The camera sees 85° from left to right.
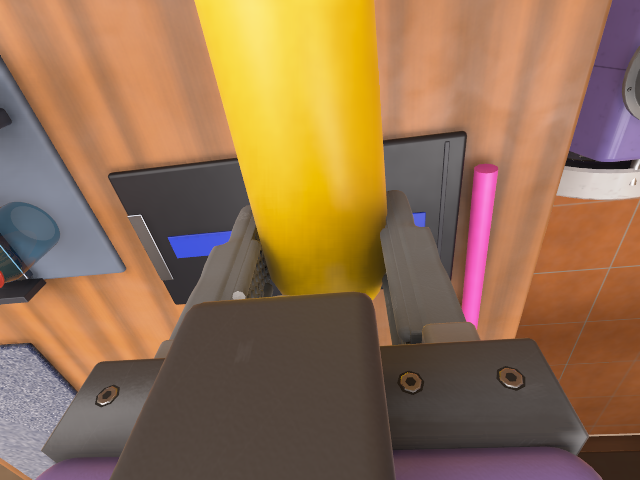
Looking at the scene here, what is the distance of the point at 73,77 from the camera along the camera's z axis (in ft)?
0.854

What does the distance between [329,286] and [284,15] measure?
8.3 cm

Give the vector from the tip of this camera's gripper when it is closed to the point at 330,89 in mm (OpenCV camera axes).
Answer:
(1, -33, -64)

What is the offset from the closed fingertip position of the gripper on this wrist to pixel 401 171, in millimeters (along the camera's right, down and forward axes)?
(65, -49, 129)

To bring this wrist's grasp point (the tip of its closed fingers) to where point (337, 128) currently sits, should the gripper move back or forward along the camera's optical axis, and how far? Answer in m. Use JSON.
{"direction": "back", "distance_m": 0.058}

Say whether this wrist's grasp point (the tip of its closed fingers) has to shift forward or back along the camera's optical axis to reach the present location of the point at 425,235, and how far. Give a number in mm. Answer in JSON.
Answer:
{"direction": "back", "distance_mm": 41}

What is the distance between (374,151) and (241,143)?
0.138 feet

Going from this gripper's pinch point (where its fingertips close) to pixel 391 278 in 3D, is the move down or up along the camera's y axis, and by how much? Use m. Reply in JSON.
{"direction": "down", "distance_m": 0.019}

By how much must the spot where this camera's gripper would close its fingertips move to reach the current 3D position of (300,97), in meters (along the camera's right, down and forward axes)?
(-0.007, -0.031, -0.064)

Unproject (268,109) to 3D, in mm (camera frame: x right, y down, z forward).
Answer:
(-14, -36, 96)

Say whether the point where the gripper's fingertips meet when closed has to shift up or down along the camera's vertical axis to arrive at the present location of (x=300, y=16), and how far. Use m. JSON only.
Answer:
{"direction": "up", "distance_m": 0.047}

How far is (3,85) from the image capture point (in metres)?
0.259

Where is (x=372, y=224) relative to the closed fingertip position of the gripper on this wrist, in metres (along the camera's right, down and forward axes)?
(0.016, 0.002, -0.037)

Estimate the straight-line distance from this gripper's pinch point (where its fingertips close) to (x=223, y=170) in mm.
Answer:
165

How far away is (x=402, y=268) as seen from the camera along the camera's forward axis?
0.106 m

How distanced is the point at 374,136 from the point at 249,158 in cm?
4.0

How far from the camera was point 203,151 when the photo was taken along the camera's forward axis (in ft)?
0.954

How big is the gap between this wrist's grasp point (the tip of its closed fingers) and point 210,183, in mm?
175

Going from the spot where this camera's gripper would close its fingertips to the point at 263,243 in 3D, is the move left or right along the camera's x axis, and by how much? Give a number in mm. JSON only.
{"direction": "left", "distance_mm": 23}

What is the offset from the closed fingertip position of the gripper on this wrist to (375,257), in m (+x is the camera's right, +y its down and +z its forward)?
(0.018, 0.014, -0.030)
